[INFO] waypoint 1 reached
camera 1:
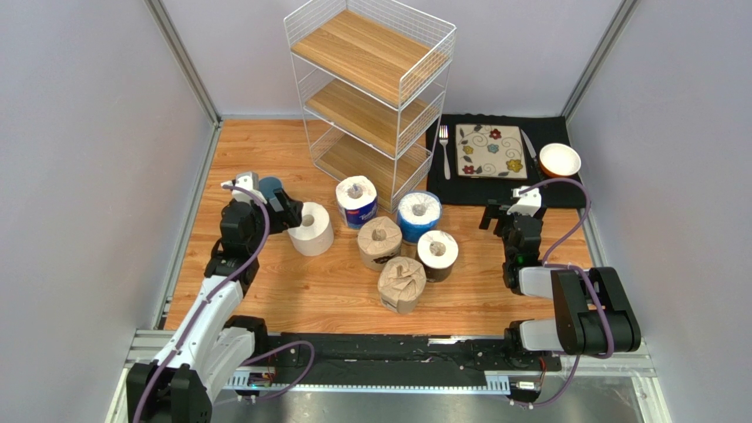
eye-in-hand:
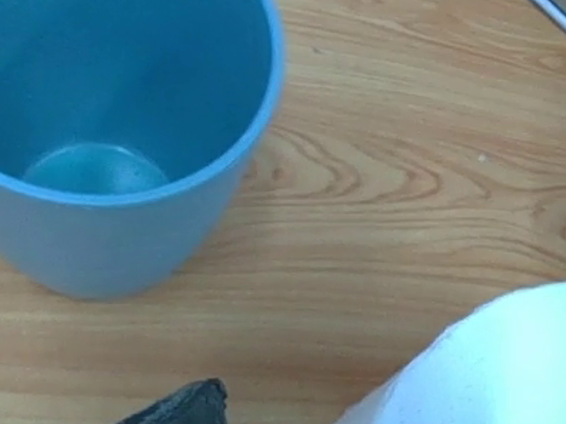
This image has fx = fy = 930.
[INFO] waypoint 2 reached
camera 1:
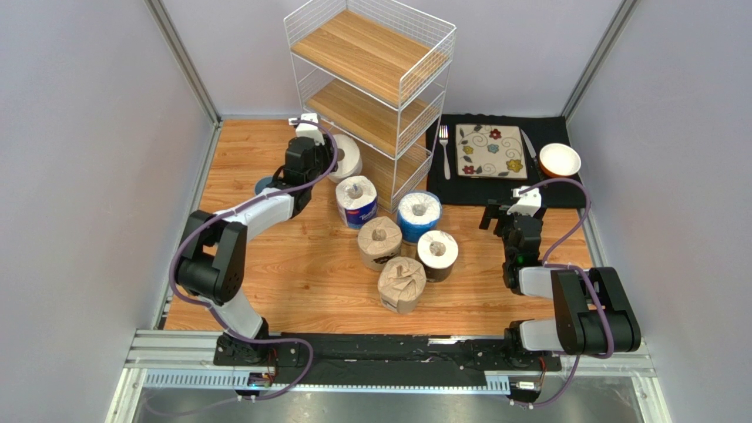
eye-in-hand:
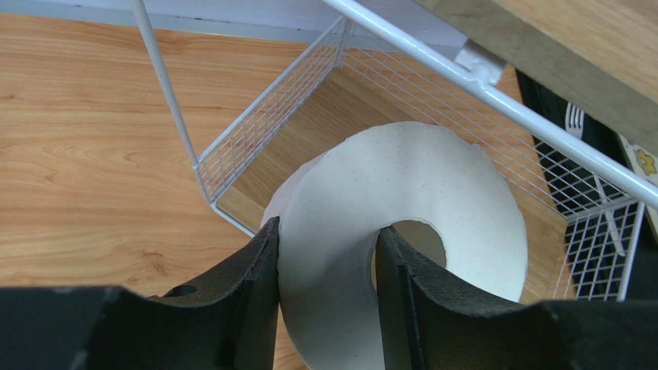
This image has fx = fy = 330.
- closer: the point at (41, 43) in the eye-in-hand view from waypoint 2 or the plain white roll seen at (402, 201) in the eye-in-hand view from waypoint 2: the plain white roll seen at (402, 201) in the eye-in-hand view from waypoint 2
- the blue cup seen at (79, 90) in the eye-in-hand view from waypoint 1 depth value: 28.6 centimeters
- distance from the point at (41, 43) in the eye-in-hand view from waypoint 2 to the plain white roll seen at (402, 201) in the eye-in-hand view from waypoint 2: 37.6 centimeters
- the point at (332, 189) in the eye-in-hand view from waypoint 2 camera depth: 12.6 centimeters
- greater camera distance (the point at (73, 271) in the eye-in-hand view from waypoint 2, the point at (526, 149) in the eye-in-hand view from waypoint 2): the point at (526, 149) in the eye-in-hand view from waypoint 2
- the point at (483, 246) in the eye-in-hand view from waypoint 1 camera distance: 31.9 centimeters
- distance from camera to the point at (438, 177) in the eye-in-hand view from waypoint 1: 32.7 centimeters
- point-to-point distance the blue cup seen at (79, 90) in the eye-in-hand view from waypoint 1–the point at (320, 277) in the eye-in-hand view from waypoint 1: 9.0 centimeters
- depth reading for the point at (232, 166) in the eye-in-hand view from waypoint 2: 30.0 centimeters
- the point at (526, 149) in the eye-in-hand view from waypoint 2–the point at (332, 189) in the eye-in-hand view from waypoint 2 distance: 33.6 centimeters
